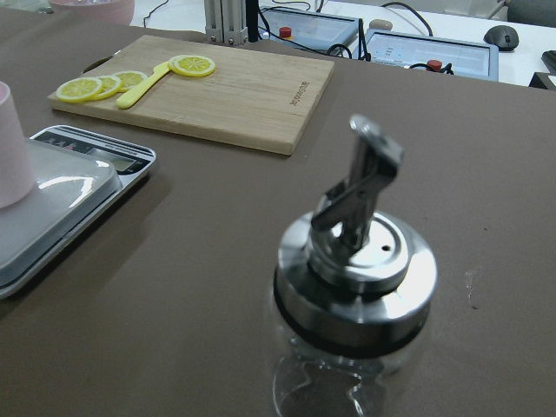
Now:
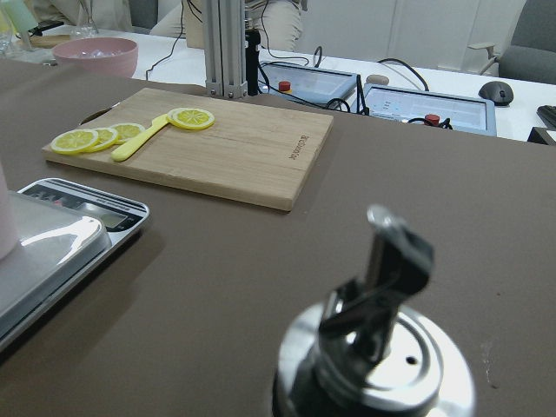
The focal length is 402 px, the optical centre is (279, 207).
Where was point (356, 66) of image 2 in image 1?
[360, 11]
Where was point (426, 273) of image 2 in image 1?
[394, 167]
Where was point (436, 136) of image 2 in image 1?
[436, 82]
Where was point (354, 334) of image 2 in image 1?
[339, 229]
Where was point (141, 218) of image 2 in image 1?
[148, 162]
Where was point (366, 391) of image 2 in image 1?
[348, 268]
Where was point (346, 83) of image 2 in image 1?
[348, 29]
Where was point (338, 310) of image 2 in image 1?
[325, 207]
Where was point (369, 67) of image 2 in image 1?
[373, 11]
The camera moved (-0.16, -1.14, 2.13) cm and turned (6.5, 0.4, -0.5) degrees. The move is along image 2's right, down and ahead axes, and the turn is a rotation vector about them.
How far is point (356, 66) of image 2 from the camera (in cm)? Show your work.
In image 1: (360, 11)
Lens distortion: small
Corrected for the turn = (360, 11) rotated by (-6.5, -0.4, 0.5) degrees = (355, 66)
Shift in x = 355 − 356 = -1 px, too small to triangulate
Depth by eye ≈ 122.4 cm
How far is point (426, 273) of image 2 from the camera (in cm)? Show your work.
In image 1: (394, 167)
Lens distortion: small
Corrected for the turn = (394, 167) rotated by (-6.5, -0.4, 0.5) degrees = (391, 214)
Shift in y = 214 − 273 = -59 px
Pixels from centre = 214 − 207 = 7 px
Depth = (focal length × move down − pixels from centre × move ahead) ÷ shift = (402 × (-1.14) − 7 × 2.13) ÷ (-59) = (-458.28 − 14.91) ÷ (-59) = -473.19 ÷ (-59) = 8.0 cm
